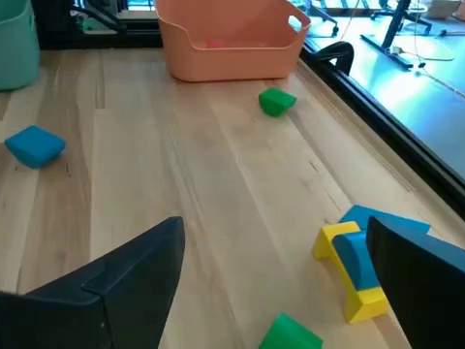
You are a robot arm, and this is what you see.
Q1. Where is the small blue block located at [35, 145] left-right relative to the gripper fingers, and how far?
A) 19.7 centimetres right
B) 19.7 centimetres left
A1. B

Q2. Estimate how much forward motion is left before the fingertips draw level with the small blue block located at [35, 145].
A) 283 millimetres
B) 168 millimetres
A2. B

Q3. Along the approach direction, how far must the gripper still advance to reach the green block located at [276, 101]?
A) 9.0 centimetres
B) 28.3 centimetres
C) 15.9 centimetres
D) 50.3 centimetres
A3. B

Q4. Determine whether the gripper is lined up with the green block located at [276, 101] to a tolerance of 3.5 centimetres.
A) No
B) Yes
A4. B

